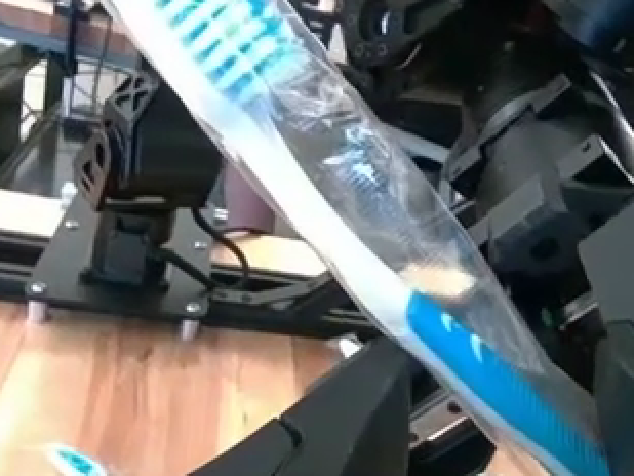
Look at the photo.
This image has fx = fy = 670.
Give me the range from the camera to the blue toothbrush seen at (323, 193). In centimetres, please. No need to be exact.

9 cm

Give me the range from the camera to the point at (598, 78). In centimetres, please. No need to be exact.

21 cm

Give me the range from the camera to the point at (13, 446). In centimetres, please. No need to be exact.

42 cm

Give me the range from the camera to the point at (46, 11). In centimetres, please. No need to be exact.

146 cm

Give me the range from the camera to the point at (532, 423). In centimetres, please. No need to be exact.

9 cm

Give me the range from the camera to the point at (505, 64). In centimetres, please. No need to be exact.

23 cm

